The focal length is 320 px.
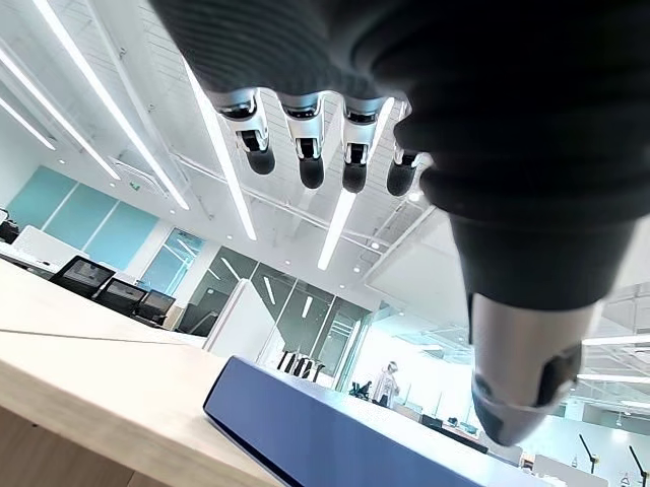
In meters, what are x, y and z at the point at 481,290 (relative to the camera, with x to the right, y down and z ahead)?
(0.035, 0.007, 0.076)

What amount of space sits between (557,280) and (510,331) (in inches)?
0.71

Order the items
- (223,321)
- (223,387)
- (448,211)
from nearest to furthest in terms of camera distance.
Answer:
(448,211) < (223,387) < (223,321)

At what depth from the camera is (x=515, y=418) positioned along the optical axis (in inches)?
3.35

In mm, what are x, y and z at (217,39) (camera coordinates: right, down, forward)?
(-26, -50, 73)

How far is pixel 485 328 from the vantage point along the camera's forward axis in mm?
81

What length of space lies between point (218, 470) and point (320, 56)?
17.5cm

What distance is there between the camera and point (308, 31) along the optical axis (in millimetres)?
68

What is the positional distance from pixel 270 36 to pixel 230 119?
0.260 ft

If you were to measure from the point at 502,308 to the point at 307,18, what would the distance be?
0.246 feet

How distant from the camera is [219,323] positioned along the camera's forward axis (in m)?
0.688

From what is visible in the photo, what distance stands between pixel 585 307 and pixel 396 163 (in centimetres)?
11.6

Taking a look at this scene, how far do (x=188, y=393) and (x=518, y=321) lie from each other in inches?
9.89

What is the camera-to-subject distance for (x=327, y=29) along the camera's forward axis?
0.065m

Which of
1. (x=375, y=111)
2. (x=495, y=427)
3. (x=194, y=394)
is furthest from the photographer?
(x=194, y=394)

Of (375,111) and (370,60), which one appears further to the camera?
(375,111)

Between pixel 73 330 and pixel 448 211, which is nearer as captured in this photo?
pixel 448 211

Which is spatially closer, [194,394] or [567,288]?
[567,288]

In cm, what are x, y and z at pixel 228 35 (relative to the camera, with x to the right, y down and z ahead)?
(-2.3, -5.0, 7.2)

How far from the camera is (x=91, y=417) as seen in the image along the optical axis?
0.510 ft

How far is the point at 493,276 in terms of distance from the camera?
71mm

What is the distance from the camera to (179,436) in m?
0.161

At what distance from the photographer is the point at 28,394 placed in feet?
0.503
